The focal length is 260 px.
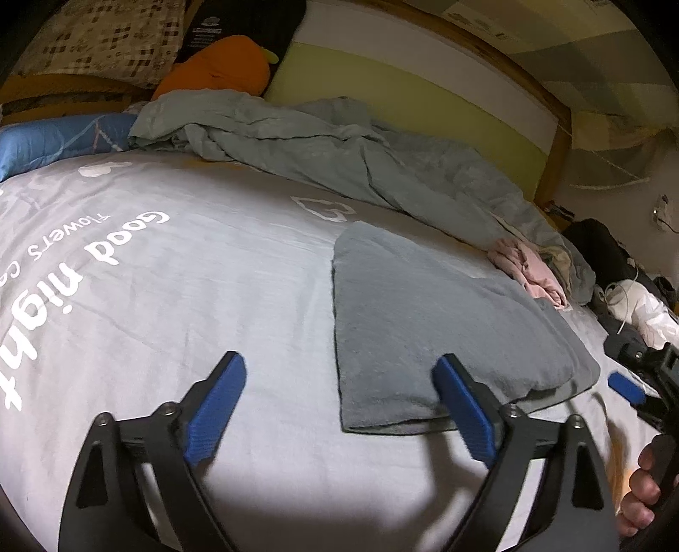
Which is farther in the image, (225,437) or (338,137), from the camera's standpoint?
(338,137)

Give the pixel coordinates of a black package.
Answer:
(208,32)

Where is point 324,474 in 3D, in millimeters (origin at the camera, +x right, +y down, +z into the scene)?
(-5, 72, 79)

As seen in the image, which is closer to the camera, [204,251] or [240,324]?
[240,324]

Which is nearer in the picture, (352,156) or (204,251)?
(204,251)

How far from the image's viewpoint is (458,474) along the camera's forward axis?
0.09 meters

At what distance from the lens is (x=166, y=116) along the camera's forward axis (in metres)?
0.46

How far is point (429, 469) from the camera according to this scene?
8.9cm

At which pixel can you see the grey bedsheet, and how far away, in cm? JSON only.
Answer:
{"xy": [178, 305], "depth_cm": 12.4}

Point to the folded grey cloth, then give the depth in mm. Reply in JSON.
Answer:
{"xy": [425, 305], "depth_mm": 153}

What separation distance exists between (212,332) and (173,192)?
0.24 metres

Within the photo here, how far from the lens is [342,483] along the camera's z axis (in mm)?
77

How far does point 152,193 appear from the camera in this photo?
0.789 ft

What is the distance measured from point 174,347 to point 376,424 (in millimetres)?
98

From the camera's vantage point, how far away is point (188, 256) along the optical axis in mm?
167

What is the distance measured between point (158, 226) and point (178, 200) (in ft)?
0.27

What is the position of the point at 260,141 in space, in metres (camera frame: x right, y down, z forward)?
(-0.196, -0.360, 0.574)

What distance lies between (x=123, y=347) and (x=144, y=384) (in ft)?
0.08

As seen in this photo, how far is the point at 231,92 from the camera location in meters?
0.59

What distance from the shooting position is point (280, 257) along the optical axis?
0.21 metres
